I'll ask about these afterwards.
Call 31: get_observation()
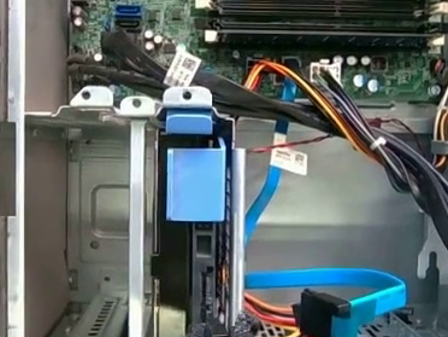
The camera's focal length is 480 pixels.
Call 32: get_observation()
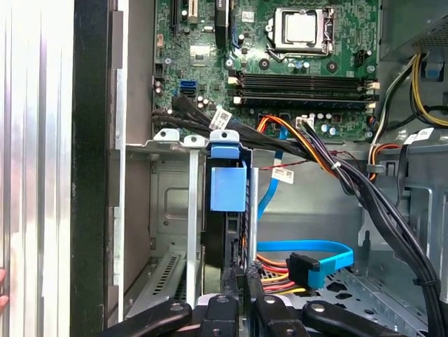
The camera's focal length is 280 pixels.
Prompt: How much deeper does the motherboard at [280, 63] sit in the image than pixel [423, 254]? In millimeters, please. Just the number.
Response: 103

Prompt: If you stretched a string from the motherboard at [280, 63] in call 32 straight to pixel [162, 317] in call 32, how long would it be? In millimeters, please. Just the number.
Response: 277

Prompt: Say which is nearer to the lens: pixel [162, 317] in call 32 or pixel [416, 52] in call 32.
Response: pixel [162, 317] in call 32

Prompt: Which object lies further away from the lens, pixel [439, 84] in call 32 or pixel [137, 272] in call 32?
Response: pixel [439, 84] in call 32

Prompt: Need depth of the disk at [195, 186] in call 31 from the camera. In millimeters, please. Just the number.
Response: 171

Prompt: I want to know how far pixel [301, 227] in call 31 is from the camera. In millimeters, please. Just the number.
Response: 337

